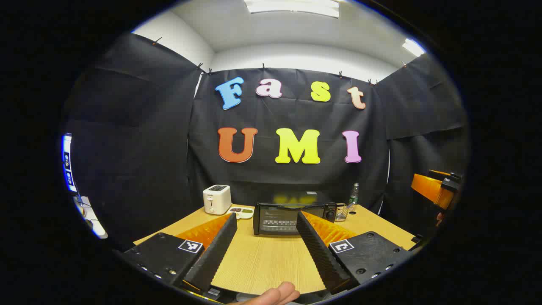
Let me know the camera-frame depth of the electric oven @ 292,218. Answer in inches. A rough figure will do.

18

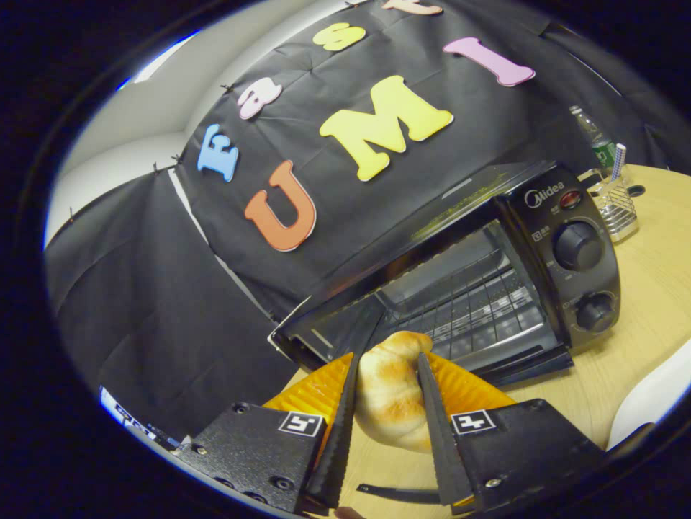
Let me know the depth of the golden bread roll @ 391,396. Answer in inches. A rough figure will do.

4

